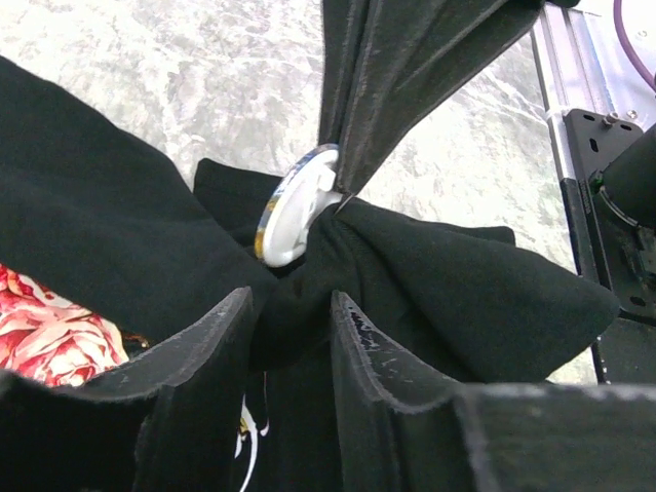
Query: Along the viewing direction, how far away is the garment near column 30, row 194? (in inches) Format: JSON
Result: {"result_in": 7.9}
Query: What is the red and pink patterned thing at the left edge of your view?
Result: A printed floral design
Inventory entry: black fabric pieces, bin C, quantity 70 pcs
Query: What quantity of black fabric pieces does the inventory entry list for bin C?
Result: 70 pcs
Query: What depth would a depth sensor at the camera report for the point near column 294, row 211? (in inches) Format: JSON
Result: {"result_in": 5.1}
Query: Measure the straight-line distance from the point near column 294, row 211 to the garment near column 30, row 194. (in inches) Format: JSON
Result: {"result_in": 5.8}
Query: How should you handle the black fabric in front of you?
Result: Grip it gently and lift it slowly so it doesn't snag or stretch.
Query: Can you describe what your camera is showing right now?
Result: Black gripper fingers are around bunched black fabric and a round white object with a patterned rim, over a pale mottled surface with a red floral print at the left.
Query: Let me know the depth of the surface at column 595, row 107. (in inches) Format: JSON
Result: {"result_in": 16.6}
